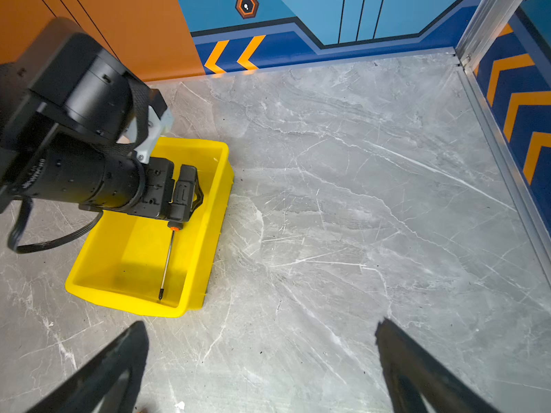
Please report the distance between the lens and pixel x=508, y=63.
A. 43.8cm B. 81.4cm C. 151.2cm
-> A
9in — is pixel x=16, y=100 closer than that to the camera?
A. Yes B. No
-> A
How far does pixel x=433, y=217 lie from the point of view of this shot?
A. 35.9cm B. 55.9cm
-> A
